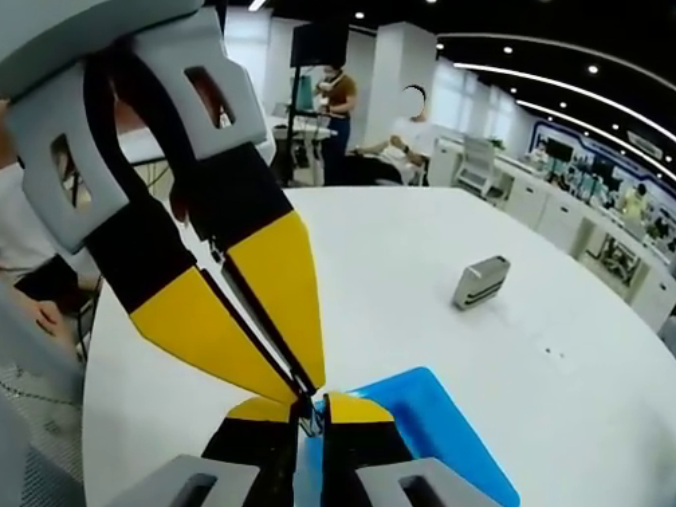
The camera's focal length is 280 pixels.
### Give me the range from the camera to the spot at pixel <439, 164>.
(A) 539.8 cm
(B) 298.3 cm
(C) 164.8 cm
(B)

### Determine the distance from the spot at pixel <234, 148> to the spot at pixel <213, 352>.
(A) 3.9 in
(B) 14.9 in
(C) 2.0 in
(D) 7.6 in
(C)

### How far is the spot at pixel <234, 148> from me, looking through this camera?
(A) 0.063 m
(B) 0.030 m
(A)

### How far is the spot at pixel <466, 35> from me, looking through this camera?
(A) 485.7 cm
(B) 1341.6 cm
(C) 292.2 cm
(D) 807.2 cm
(C)

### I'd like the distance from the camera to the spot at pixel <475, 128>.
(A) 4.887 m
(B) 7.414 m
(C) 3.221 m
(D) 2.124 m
(A)

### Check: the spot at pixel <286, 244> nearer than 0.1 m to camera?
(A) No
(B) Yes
(B)

